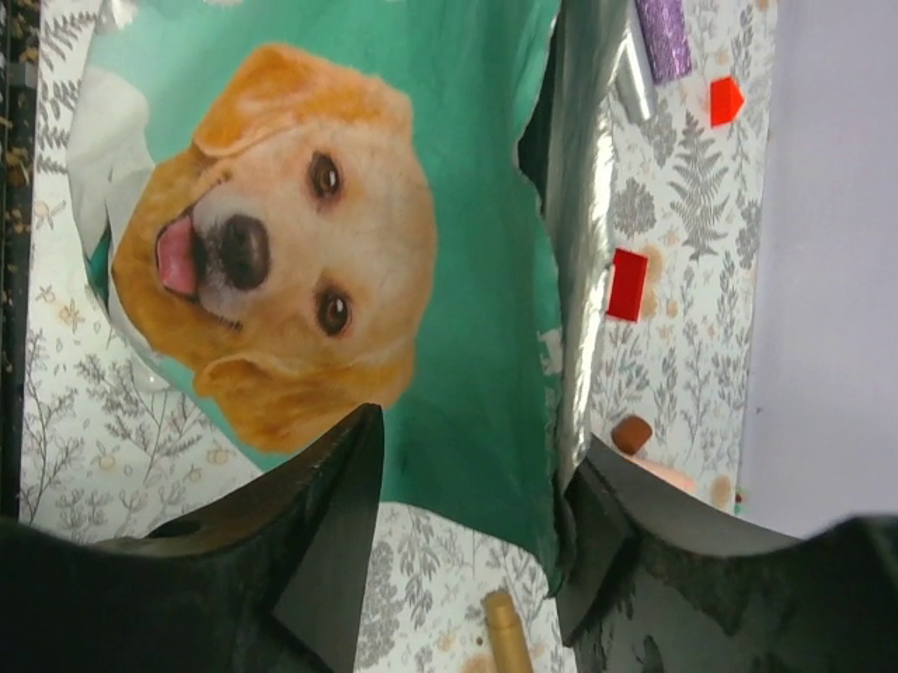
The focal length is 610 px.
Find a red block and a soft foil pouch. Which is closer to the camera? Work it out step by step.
Red block: pixel (632, 265), depth: about 57.7 cm
Soft foil pouch: pixel (322, 262), depth: about 17.2 cm
Depths: 17.2 < 57.7
Closer: soft foil pouch
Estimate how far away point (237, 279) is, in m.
0.183
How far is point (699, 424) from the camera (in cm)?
68.4
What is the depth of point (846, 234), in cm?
64.9
